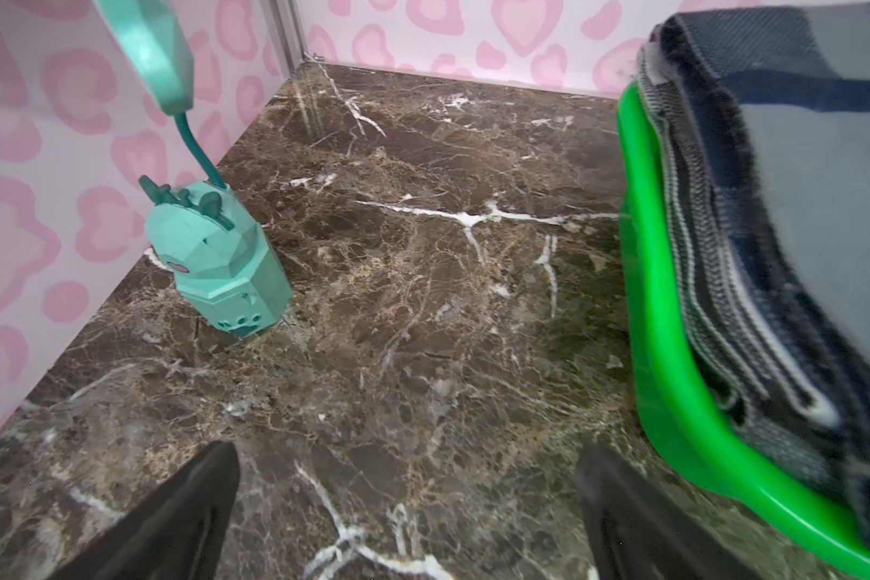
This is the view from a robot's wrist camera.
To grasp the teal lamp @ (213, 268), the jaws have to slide left.
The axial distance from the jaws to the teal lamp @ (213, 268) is 0.12 metres.
